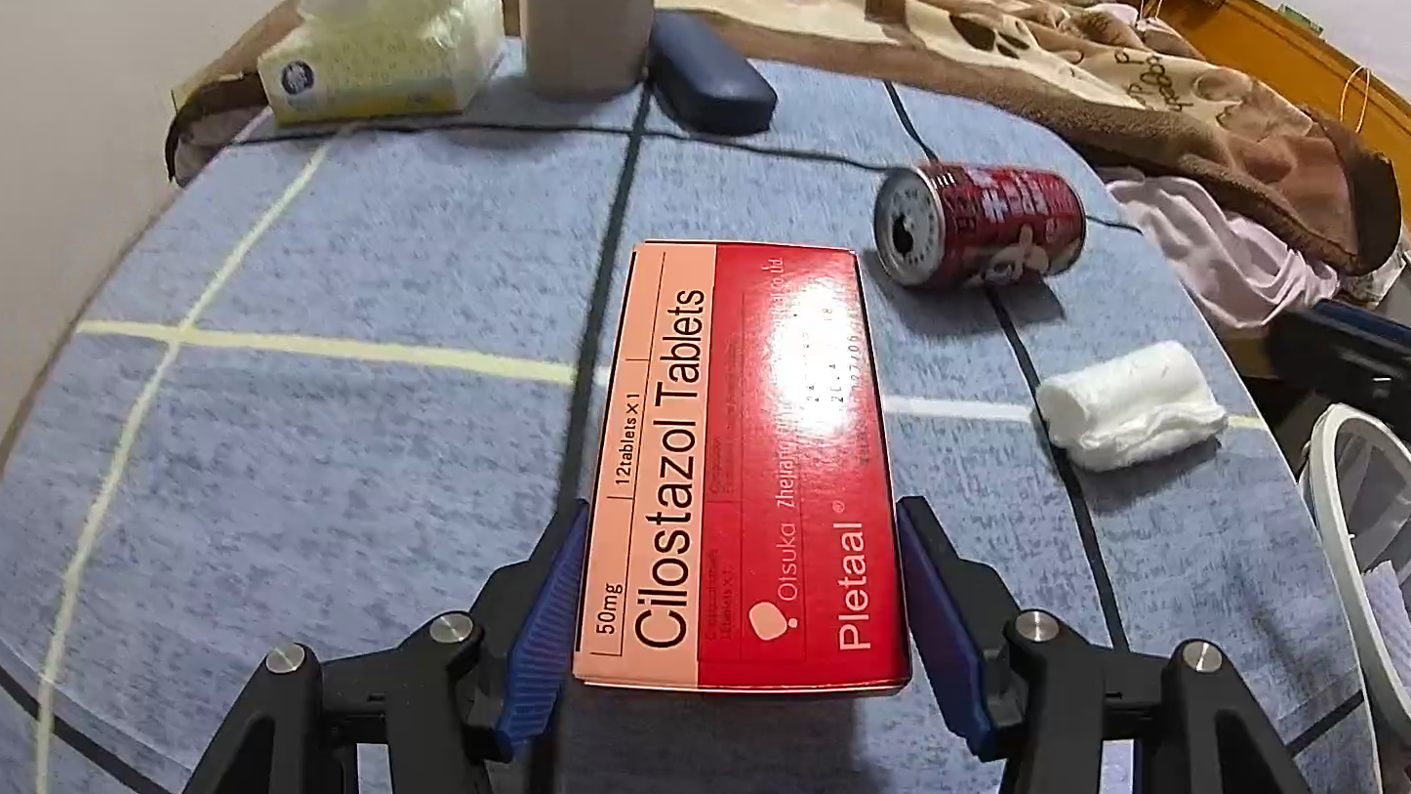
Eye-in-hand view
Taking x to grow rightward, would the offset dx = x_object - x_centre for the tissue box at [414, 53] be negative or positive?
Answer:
Negative.
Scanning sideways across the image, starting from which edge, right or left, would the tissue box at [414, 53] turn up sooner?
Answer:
Left.
